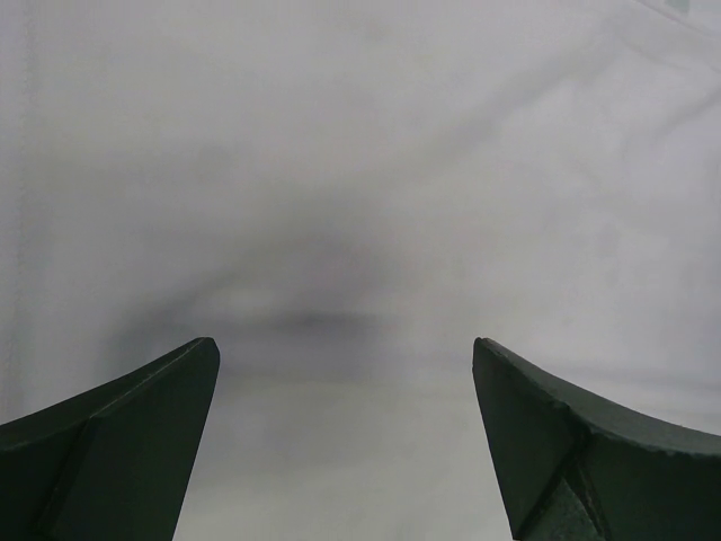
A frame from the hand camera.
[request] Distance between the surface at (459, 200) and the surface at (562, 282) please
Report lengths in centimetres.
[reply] Best guess: 7.6 centimetres.
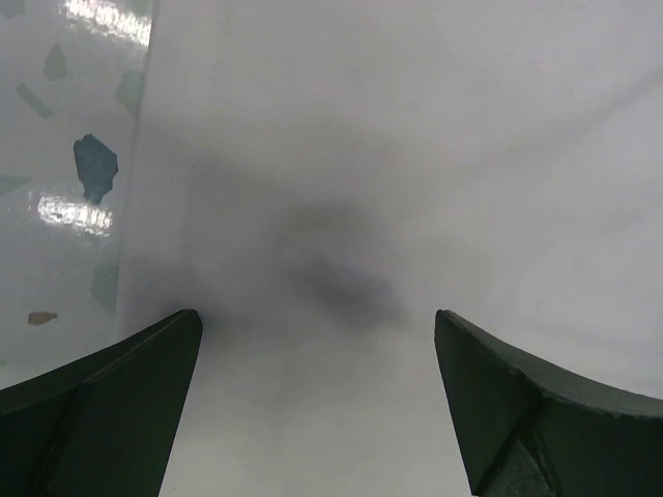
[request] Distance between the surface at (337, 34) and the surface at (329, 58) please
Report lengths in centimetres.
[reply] Best guess: 0.8 centimetres.
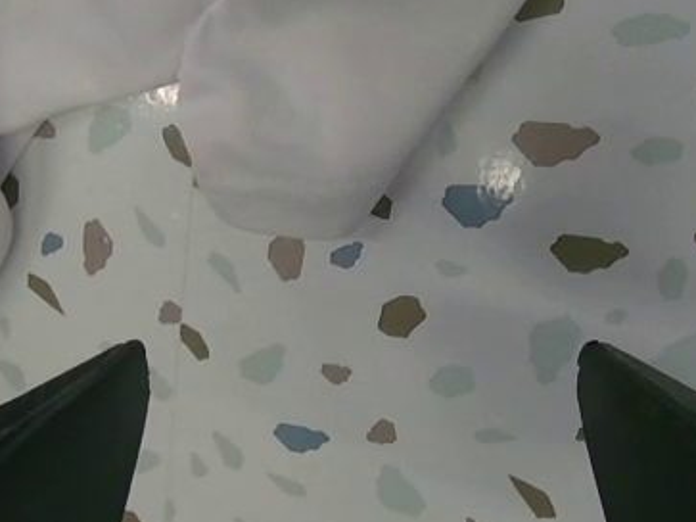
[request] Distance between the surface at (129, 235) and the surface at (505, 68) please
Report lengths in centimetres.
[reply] Best guess: 13.3 centimetres.
